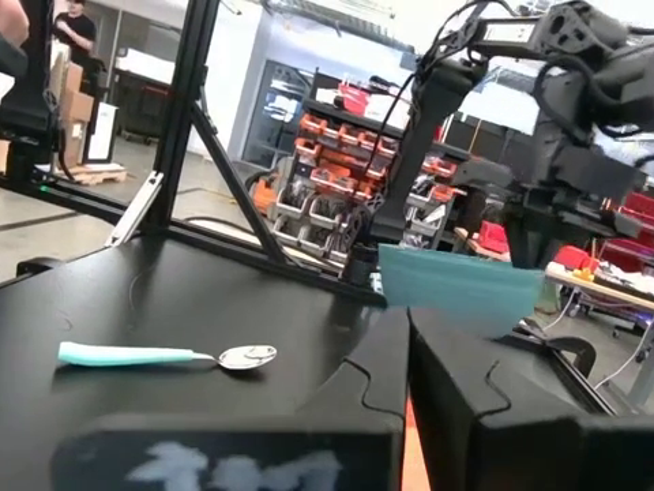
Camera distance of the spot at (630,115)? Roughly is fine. 35 centimeters
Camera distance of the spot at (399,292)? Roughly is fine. 38 centimeters
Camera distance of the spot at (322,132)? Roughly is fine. 237 centimeters
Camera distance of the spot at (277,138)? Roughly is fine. 496 centimeters
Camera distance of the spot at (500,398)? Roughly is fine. 6 centimeters
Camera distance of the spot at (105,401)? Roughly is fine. 36 centimeters
